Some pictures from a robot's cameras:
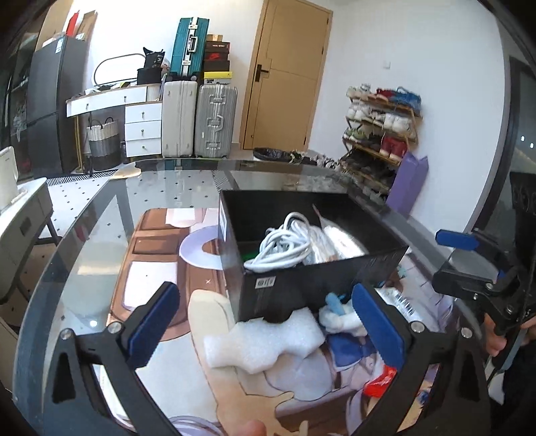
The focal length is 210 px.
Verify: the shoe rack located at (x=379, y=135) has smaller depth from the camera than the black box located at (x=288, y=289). Nope.
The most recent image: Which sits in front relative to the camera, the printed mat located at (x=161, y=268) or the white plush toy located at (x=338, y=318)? The white plush toy.
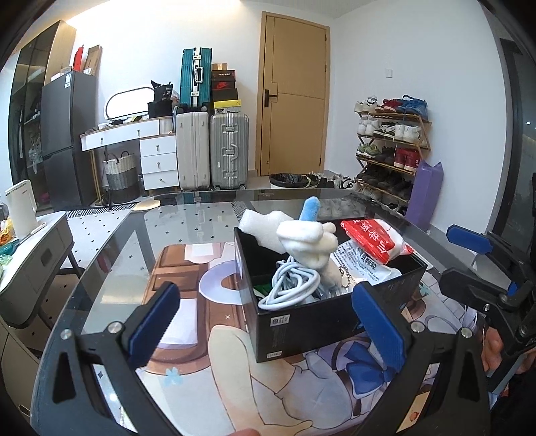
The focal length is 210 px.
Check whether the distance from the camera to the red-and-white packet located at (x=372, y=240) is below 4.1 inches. Nope.
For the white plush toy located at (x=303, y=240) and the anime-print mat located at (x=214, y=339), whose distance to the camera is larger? The anime-print mat.
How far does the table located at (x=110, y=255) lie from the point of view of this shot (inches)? 10.7 inches.
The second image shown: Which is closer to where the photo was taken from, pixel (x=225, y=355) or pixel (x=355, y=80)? Pixel (x=225, y=355).
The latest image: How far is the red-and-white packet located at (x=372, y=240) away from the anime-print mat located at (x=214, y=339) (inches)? 7.0 inches.
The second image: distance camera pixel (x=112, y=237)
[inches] 12.7 inches.
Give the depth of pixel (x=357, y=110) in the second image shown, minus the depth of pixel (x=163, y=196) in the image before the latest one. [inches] 47.8 inches.
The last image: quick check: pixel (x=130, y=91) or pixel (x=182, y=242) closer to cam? Pixel (x=182, y=242).
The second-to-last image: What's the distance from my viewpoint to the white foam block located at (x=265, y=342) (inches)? 5.2 inches.
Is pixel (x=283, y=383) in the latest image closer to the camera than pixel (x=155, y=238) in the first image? Yep.
